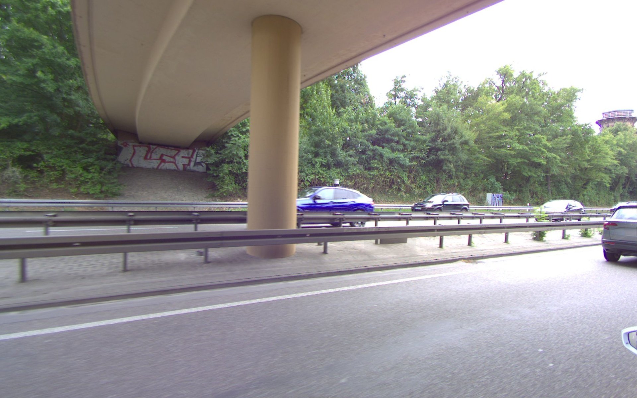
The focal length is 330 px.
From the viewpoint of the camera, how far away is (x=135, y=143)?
24.6 metres

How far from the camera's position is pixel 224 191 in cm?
2383

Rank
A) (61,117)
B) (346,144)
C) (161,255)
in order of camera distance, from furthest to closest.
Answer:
(346,144)
(61,117)
(161,255)

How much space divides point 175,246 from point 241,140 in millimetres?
18021

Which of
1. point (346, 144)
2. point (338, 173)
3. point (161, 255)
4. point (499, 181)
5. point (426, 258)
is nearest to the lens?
point (161, 255)

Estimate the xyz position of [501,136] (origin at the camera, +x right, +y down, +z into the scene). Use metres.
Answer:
(21.43, -7.46, 38.87)

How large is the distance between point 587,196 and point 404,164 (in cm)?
4217

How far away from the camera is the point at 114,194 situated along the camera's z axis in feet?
66.0

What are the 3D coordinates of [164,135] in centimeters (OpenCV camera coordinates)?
(-1069, -436, 2237)

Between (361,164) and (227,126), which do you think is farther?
(361,164)

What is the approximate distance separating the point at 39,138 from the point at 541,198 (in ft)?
179

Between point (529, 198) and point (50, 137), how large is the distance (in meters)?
52.0

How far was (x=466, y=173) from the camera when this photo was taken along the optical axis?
37771 millimetres

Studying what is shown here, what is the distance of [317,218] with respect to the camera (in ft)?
31.4

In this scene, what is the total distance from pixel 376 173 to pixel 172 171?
1727cm

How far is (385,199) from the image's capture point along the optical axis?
44.7 feet

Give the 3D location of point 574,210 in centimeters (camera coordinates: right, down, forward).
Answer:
(1386, 45, 1786)

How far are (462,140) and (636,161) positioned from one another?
158ft

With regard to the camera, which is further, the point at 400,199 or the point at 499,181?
the point at 499,181

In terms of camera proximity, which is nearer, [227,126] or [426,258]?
[426,258]

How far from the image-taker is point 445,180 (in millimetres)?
35325

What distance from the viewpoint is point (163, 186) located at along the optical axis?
22.8 meters

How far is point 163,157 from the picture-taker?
25.6 meters
